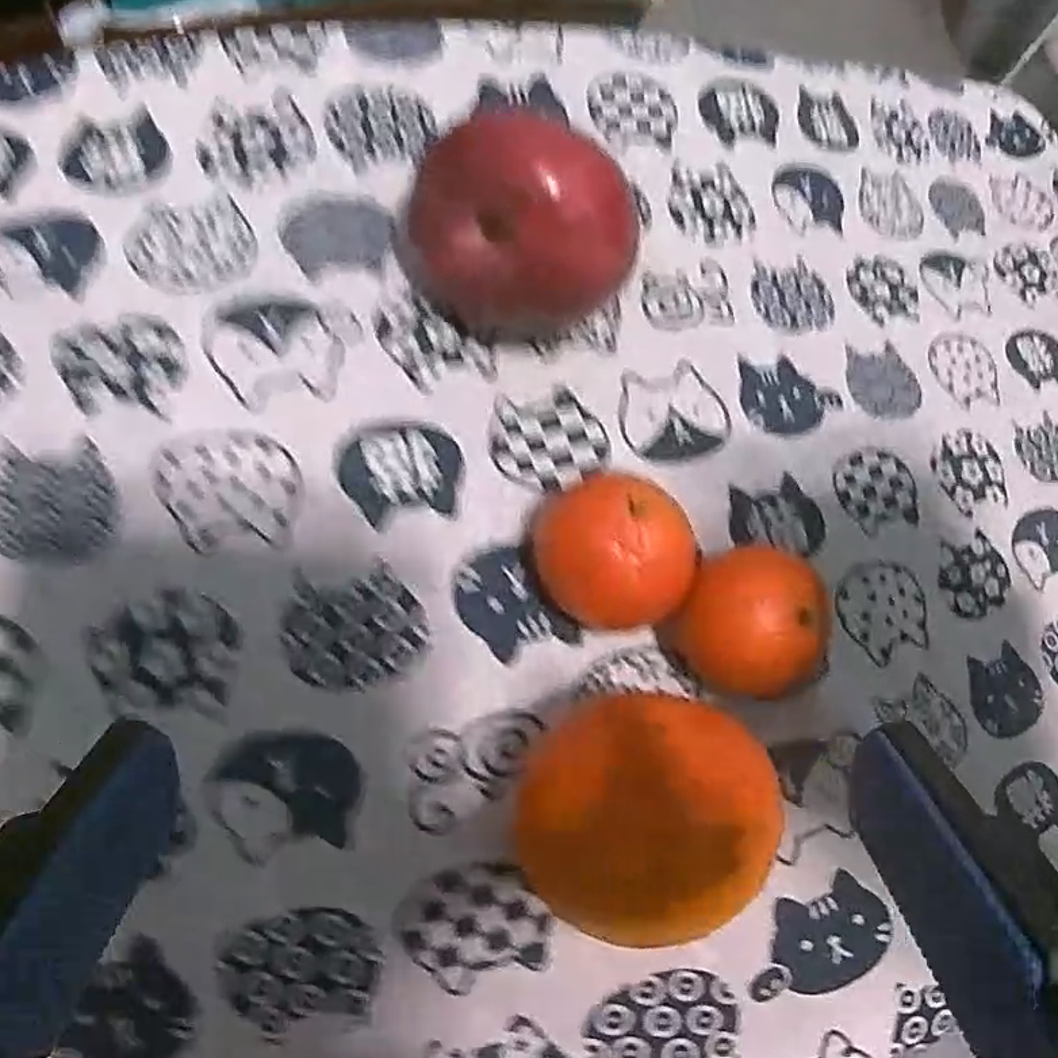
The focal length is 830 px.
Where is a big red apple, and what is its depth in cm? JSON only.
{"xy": [518, 225], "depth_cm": 22.8}
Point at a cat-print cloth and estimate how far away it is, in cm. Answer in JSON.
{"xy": [112, 414], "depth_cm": 21.9}
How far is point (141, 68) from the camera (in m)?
0.26
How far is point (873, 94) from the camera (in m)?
0.36
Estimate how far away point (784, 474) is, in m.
0.28
